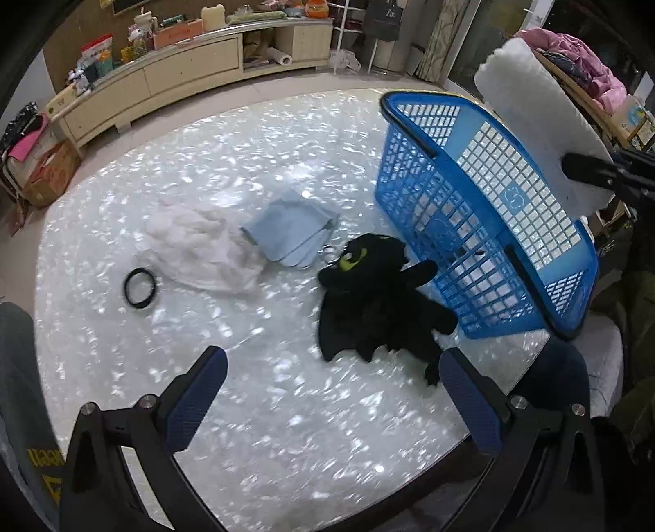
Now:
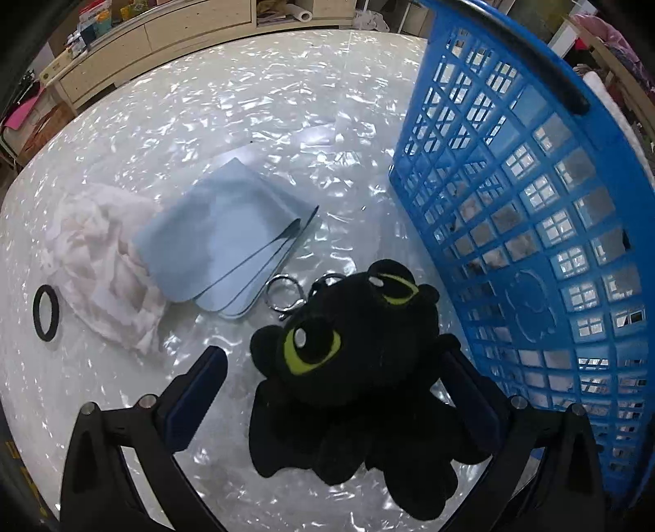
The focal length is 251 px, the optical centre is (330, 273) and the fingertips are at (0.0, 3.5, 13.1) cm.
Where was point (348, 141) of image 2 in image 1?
[348, 177]
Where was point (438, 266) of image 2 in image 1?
[405, 237]
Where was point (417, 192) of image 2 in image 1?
[390, 202]
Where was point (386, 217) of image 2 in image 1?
[375, 217]
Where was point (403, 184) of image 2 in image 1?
[382, 199]
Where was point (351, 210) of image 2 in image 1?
[356, 214]
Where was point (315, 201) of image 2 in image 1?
[337, 211]
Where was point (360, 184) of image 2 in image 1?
[359, 201]
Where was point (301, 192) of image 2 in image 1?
[328, 207]
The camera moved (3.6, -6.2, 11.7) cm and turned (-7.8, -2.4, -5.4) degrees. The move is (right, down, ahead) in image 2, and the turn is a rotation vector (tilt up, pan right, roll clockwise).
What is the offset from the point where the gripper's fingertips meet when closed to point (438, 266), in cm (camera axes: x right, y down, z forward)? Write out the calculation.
Same point in image 1: (405, 237)
Lens distortion: small
With the camera's turn undone = (405, 237) rotated by (7.8, 2.4, 5.4) degrees = (424, 209)
Parallax in y = 209 - 266 = -57 px
Pixels from centre = 209 - 273 = -64 px
Depth = (focal length · move down - pixels from centre · move ahead) / parallax = (251 · (-6.2) - (-64) · 11.7) / (-57) = (-1556.2 - (-748.8)) / (-57) = -807.4 / (-57) = 14.2 cm
Right of the camera ≈ 6.5 cm
Down from the camera ≈ -0.4 cm
Offset = (right, down, depth) - fingertips = (6.5, -0.4, 14.2) - (0.0, 3.5, 13.1) = (6.5, -3.9, 1.1) cm
Would closing now pinch that exact spot? no
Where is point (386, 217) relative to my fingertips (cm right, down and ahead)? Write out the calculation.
Same point in image 1: (375, 217)
Lens distortion: small
With the camera's turn undone = (375, 217) rotated by (7.8, 2.4, 5.4) degrees = (395, 184)
Parallax in y = 184 - 217 = -33 px
Pixels from centre = 184 - 273 = -89 px
Depth = (focal length · move down - pixels from centre · move ahead) / parallax = (251 · (-6.2) - (-89) · 11.7) / (-33) = (-1556.2 - (-1041.3)) / (-33) = -514.9 / (-33) = 15.6 cm
Right of the camera ≈ 3.6 cm
Down from the camera ≈ -3.7 cm
Offset = (right, down, depth) - fingertips = (3.6, -3.7, 15.6) - (0.0, 3.5, 13.1) = (3.6, -7.2, 2.5) cm
Would closing now pinch that exact spot? no
